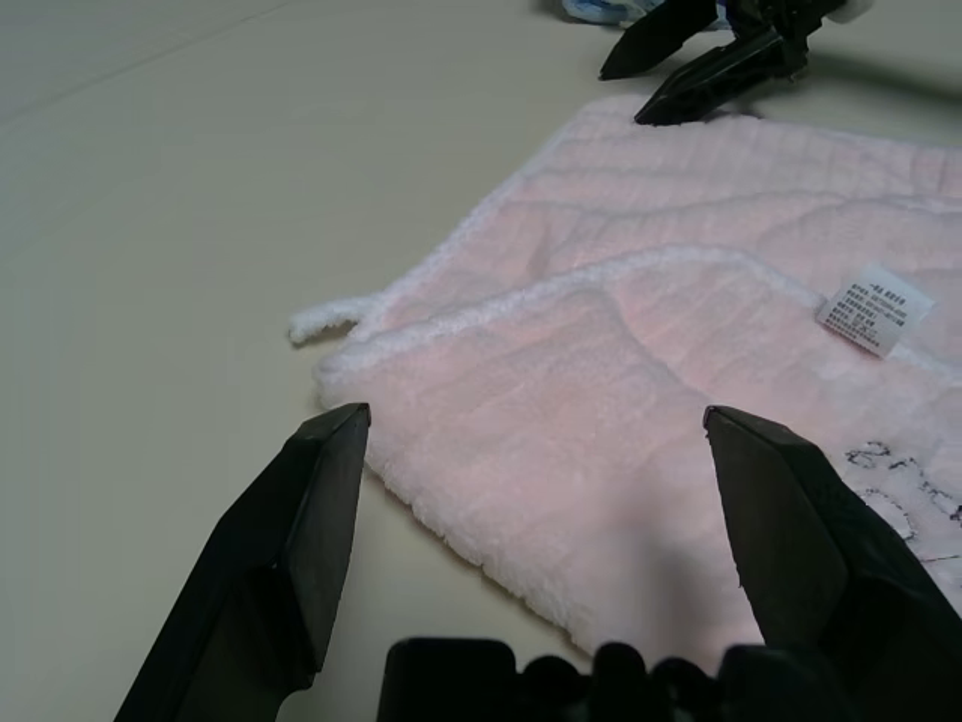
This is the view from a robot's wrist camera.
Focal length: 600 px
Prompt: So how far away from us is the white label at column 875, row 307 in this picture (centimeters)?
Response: around 21.7cm

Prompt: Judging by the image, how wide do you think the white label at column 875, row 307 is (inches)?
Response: around 1.1in

